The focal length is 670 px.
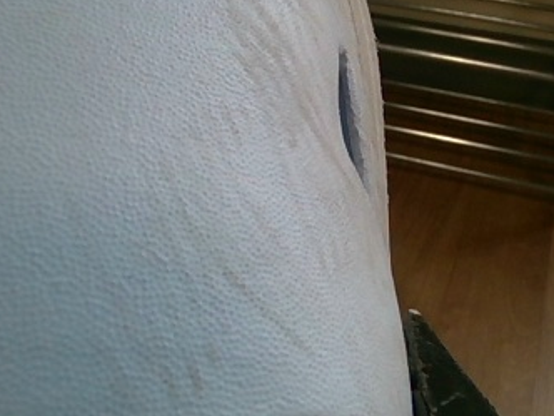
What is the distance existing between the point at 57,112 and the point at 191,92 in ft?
0.040

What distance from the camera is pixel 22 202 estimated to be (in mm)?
59

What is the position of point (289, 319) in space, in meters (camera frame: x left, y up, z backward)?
(-0.001, -0.011, -0.065)

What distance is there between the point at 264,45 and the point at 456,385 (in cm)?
4.3

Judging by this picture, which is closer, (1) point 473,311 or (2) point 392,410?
(2) point 392,410

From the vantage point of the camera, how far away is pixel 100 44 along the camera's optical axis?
0.064 metres

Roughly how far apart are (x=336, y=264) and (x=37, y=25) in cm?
3.8

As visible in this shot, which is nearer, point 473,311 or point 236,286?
point 236,286

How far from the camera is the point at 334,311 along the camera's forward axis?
0.230 feet

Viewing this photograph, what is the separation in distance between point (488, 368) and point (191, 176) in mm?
635

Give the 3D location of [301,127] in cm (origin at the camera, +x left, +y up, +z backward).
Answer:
(-0.3, 0.9, -7.2)

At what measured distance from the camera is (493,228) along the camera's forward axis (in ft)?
2.542

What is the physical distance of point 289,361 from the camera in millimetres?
65

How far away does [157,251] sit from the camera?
0.196ft

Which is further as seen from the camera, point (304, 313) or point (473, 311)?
point (473, 311)

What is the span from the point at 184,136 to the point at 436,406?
40mm

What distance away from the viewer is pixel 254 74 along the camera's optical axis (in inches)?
2.70

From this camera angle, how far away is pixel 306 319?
6.7 cm

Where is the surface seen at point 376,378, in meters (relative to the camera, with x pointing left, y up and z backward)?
(-0.011, -0.019, -0.073)

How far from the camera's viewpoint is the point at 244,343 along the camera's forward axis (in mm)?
62
